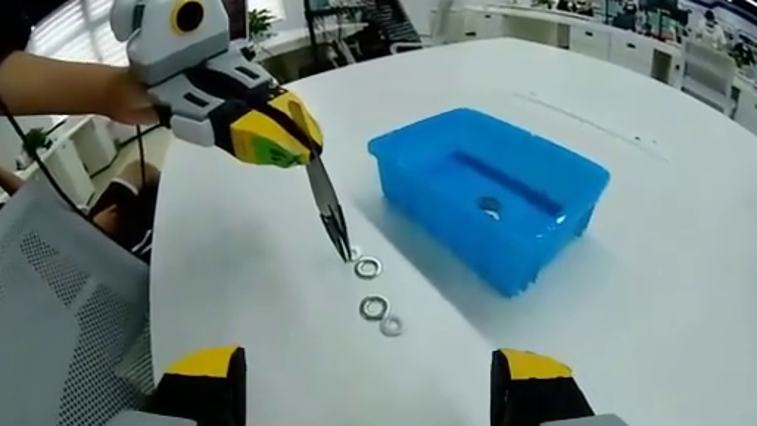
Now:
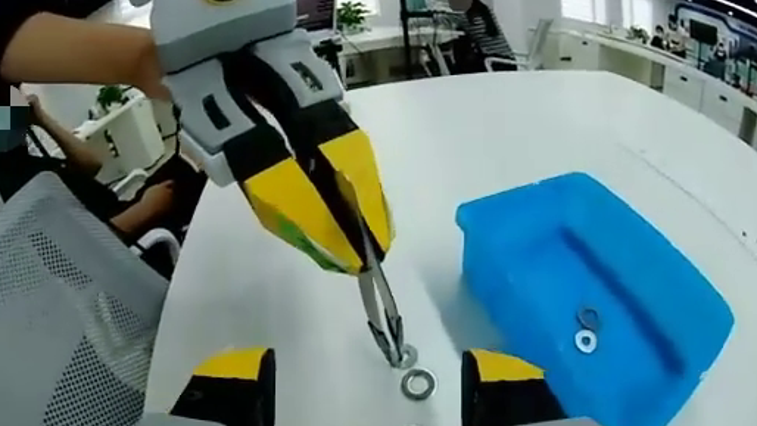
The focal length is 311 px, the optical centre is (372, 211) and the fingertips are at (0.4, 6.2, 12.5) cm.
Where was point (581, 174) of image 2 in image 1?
[464, 109]
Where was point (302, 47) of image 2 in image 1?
[238, 57]
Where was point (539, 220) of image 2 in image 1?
[437, 146]
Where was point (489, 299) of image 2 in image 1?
[406, 201]
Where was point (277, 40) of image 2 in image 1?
[222, 56]
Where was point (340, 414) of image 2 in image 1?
[313, 302]
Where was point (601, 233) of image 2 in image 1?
[488, 148]
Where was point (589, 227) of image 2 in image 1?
[478, 146]
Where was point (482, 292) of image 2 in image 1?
[399, 199]
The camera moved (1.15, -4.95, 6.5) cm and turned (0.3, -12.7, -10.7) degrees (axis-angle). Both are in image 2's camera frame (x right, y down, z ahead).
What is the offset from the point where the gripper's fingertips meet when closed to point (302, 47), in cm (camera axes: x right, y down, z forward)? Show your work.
Match in image 1: (238, 57)
Lens distortion: too large to triangulate
Estimated depth ≈ 14.5 cm
Right of the camera ≈ -3.7 cm
Down from the camera ≈ -8.6 cm
From the fingertips = (right, down, depth) − fingertips = (-3.7, -8.6, 14.5) − (0.4, 6.2, 12.5) = (-4.1, -14.8, 2.0) cm
Between the fingers? no
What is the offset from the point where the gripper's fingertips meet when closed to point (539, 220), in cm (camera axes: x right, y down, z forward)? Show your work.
Match in image 1: (437, 146)
Lens distortion: significant, but it mostly cancels in the depth
Corrected for the turn = (437, 146) rotated by (-0.3, 12.7, 10.7) degrees = (525, 164)
Parallax in y = 164 − 220 = -56 px
Pixels from centre = 164 − 211 = -47 px
Depth = (focal length × move down − pixels from centre × move ahead) / parallax = (311 × (-4.95) − (-47) × 6.5) / (-56) = (-1539.45 − (-305.5)) / (-56) = -1233.95 / (-56) = 22.0 cm
Right of the camera ≈ 13.2 cm
Down from the camera ≈ 0.7 cm
From the fingertips = (right, down, depth) − fingertips = (13.2, 0.7, 22.0) − (0.4, 6.2, 12.5) = (12.8, -5.5, 9.5) cm
Between the fingers? no
